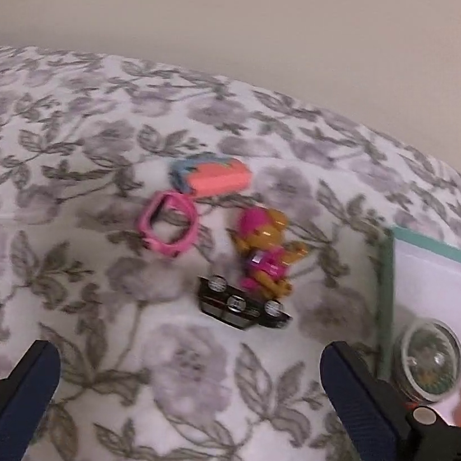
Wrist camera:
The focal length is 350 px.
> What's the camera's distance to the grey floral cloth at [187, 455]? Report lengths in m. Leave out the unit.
0.207
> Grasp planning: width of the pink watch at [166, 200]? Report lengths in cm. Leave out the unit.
5.1
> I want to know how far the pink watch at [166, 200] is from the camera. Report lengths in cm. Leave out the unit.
31.5
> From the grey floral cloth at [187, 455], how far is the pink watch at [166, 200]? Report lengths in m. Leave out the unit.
0.216
